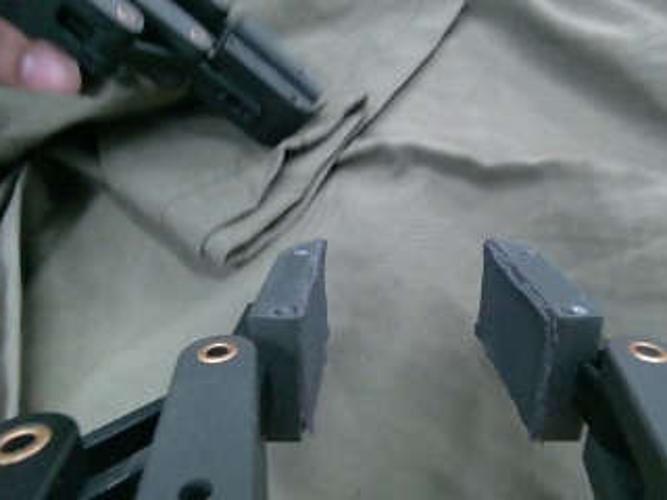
The point at [655, 251] appears at a camera distance of 4.8 in.
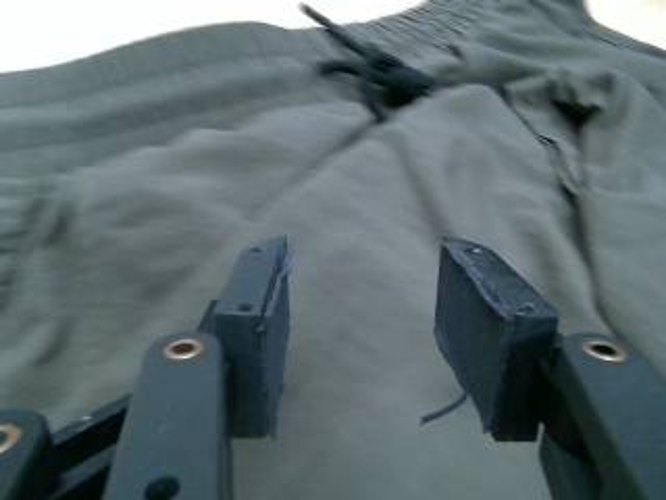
The point at [198, 203] appears at a camera distance of 7.8 in.
